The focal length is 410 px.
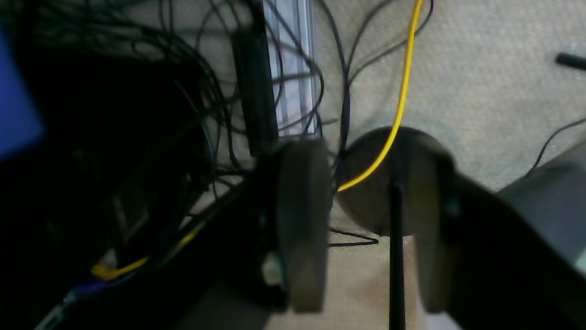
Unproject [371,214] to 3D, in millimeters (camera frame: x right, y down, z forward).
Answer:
(148, 93, 753)

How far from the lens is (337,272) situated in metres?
0.869

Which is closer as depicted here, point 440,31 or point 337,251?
point 440,31

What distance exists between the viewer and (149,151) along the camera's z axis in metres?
0.614

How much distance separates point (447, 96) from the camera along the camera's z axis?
0.635 m

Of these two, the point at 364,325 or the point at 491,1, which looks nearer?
the point at 491,1

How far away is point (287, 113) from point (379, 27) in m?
0.196

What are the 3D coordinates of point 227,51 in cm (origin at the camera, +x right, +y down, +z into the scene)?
(-9.8, -17.7, 68.2)

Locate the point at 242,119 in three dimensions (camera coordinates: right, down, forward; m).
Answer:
(-0.077, -0.073, 0.698)

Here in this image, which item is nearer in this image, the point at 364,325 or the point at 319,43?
the point at 319,43

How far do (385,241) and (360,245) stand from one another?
0.053 meters

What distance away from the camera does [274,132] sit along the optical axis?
0.691 meters

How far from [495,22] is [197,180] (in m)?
0.533

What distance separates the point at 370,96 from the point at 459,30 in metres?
0.168

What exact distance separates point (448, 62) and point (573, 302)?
619mm

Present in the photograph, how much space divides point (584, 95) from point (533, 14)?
0.517 feet

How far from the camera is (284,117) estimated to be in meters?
0.687

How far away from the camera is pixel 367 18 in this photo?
60.9cm

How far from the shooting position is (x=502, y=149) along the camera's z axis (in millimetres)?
652

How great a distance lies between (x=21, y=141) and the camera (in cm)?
14.0

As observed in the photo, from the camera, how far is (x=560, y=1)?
535 millimetres
